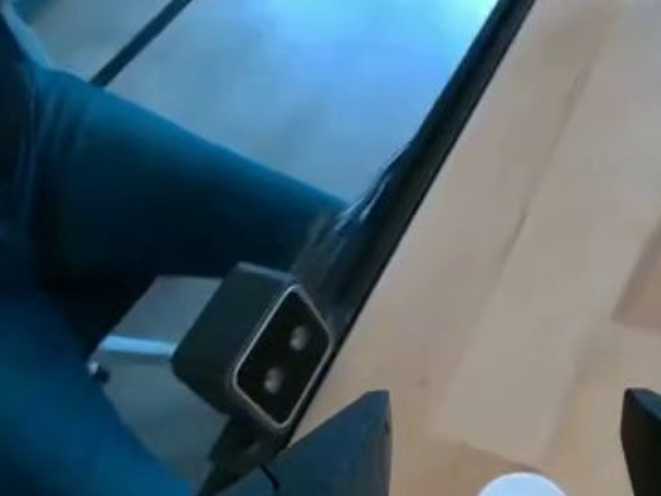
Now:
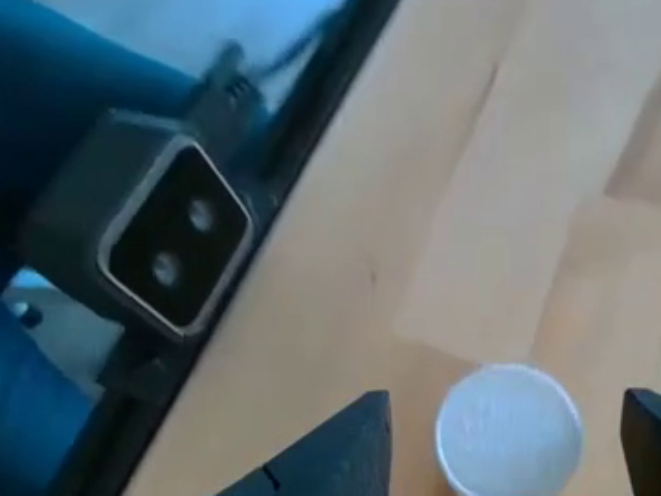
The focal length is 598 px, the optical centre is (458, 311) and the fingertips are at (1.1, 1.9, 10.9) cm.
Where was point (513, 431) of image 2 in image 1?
out of view
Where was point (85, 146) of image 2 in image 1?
[223, 290]
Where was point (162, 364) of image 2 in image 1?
[258, 449]
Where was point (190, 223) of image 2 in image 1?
[290, 344]
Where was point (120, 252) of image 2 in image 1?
[244, 369]
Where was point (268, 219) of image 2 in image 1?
[342, 335]
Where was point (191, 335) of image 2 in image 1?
[283, 428]
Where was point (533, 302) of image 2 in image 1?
[549, 408]
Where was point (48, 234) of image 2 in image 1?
[197, 356]
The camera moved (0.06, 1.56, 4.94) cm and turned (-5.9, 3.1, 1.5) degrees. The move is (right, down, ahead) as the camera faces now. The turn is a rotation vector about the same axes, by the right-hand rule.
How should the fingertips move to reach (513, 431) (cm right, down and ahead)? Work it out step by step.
In image 1: out of view, so can't triangulate
Depth ≈ 12.4 cm
Right of the camera = (x - centre x) * depth / focal length = (513 - 458) * 12.4 / 598 = 1.1 cm
Down from the camera = (y - centre y) * depth / focal length = (431 - 311) * 12.4 / 598 = 2.5 cm
Offset = (right, down, depth) - fingertips = (1.1, 2.5, 12.4) - (1.1, 1.9, 10.9) = (0.0, 0.6, 1.5) cm
Between the fingers? maybe
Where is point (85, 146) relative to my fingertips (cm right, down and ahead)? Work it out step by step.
In image 1: (223, 290)
Lens distortion: small
With the camera's turn undone = (223, 290) rotated by (5.9, -3.1, -1.5) degrees = (181, 233)
Parallax in x = 181 - 85 = 96 px
Pixels from centre = 181 - 458 = -277 px
Depth = (focal length * move right - pixels from centre * move ahead) / parallax = (598 * 0.06 - (-277) * 4.94) / 96 = (35.88 - (-1368.38)) / 96 = 1404.26 / 96 = 14.6 cm
Right of the camera = (x - centre x) * depth / focal length = (85 - 458) * 14.6 / 598 = -9.1 cm
Down from the camera = (y - centre y) * depth / focal length = (146 - 311) * 14.6 / 598 = -4.0 cm
Offset = (right, down, depth) - fingertips = (-9.1, -4.0, 14.6) - (1.1, 1.9, 10.9) = (-10.2, -5.9, 3.7) cm
Between the fingers? no
